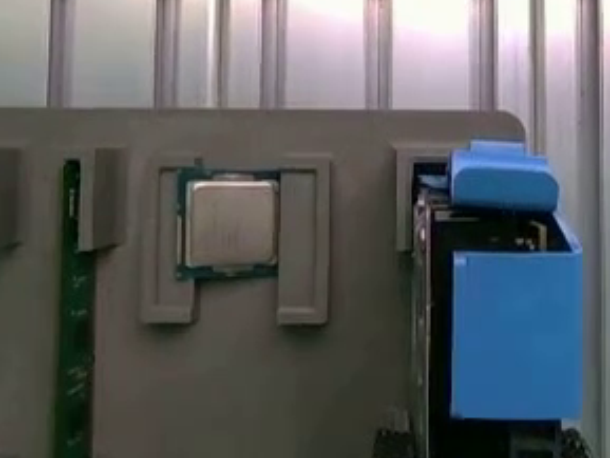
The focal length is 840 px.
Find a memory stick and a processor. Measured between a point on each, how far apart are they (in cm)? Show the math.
Memory stick: at (79, 374), depth ≈ 28.4 cm
Processor: at (229, 222), depth ≈ 29.2 cm
Gap across the image ≈ 7.2 cm
Depth gap = 29.2 - 28.4 = 0.8 cm
Distance = √(gap across the image² + depth gap²) = √(7.2² + 0.8²) = 7.2 cm
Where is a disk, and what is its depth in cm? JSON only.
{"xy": [511, 319], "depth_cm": 12.5}
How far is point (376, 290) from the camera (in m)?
0.300
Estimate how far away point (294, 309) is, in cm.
29.1
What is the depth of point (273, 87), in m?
0.314
